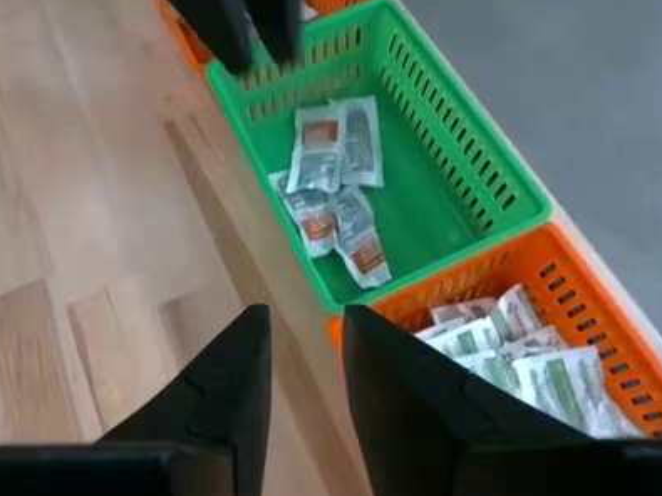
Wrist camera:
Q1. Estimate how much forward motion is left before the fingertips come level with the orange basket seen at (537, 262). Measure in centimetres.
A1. 13.3

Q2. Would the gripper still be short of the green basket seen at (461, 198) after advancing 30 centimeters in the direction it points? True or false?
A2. False

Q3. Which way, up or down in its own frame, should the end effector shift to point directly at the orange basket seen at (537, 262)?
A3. down

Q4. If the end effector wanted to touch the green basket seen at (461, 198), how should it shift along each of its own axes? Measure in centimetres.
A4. 9.7 right, 3.1 down, 18.5 forward

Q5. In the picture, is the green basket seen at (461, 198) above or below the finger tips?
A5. Above

